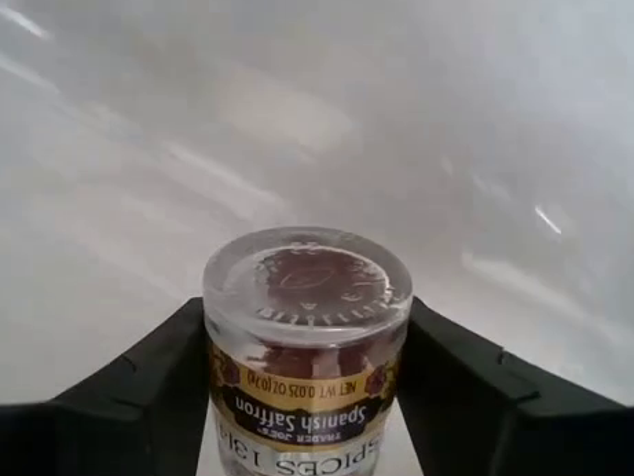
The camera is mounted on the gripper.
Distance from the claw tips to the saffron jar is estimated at 0.037 metres.
